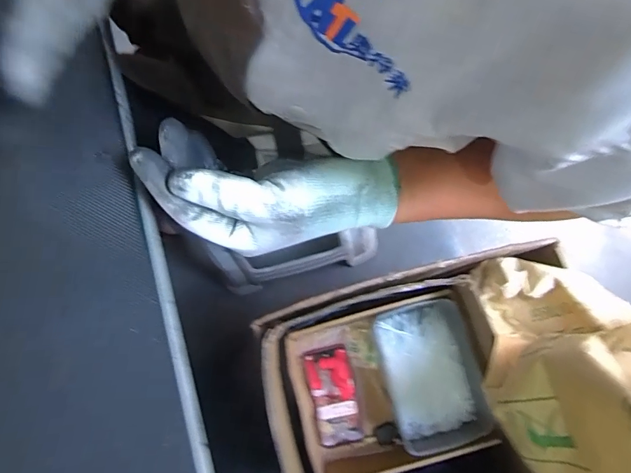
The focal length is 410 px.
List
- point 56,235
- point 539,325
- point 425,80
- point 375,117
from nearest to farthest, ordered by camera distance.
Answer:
point 425,80 < point 375,117 < point 56,235 < point 539,325

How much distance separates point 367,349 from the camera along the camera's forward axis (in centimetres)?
73.3

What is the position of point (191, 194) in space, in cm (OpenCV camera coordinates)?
(-7.8, -2.6, 25.4)

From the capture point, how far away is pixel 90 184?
0.929 ft

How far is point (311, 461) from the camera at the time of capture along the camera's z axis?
0.66 metres

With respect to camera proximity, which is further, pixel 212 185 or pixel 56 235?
pixel 56 235

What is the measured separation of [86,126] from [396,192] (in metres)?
0.22

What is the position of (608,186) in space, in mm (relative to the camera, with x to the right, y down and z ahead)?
(112, -19, 156)

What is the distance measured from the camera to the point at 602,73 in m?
0.11

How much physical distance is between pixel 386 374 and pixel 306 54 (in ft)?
2.06

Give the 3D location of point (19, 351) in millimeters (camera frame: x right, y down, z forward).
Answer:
(-192, 75, 265)

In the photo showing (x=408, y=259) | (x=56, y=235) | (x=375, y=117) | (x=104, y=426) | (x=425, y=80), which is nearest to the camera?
(x=425, y=80)

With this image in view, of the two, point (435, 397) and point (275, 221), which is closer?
point (275, 221)

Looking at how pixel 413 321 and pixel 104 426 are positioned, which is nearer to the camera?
pixel 104 426

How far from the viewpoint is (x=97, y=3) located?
23.2 cm

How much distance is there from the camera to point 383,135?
0.22 m

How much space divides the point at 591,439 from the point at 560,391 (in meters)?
0.05

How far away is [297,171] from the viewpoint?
264mm

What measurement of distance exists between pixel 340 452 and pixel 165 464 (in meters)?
0.53

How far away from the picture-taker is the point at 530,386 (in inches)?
17.74

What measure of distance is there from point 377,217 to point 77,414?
9.04 inches

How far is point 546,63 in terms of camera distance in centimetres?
11.9

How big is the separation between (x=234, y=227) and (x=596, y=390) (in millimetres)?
343
